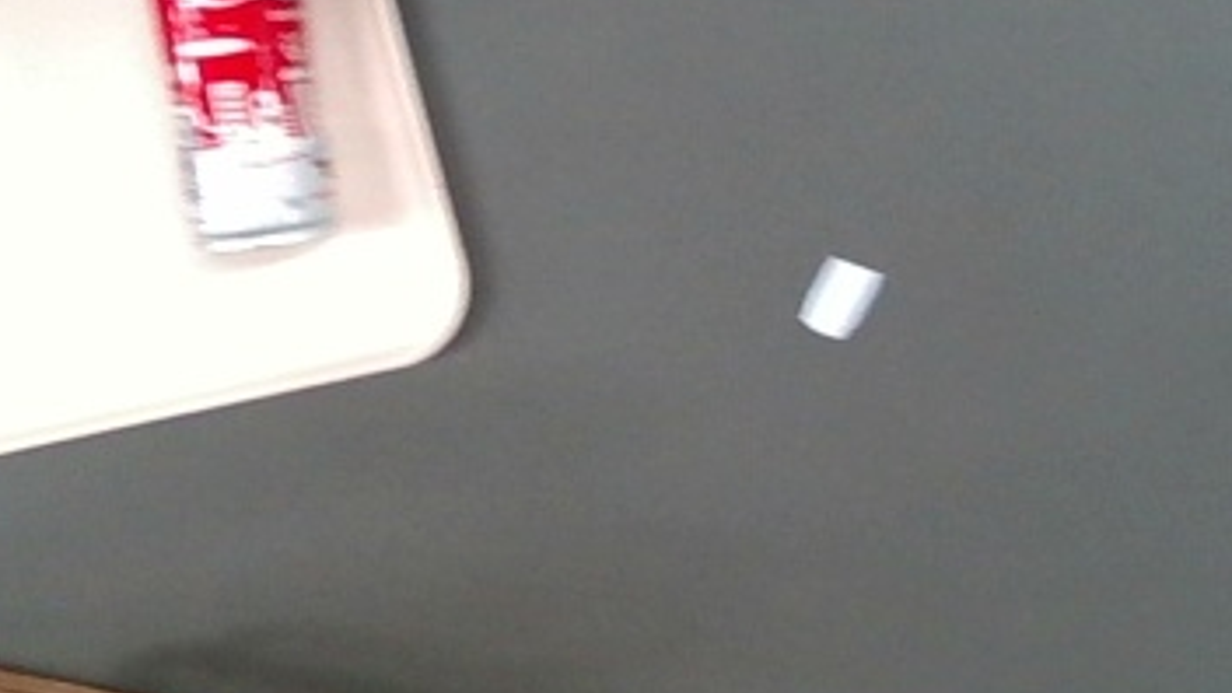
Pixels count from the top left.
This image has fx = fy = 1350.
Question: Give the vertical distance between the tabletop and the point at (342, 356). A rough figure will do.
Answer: 0 millimetres

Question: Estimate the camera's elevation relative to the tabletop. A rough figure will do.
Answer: 518 millimetres

